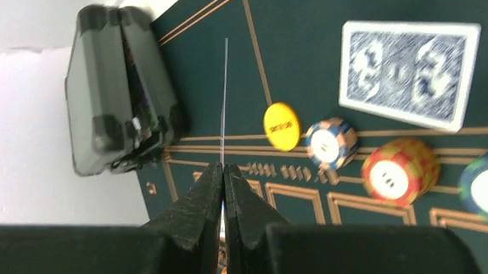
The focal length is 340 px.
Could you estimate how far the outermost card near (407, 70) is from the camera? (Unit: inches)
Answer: approx. 8.5 in
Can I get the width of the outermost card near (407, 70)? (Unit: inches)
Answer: approx. 3.4 in
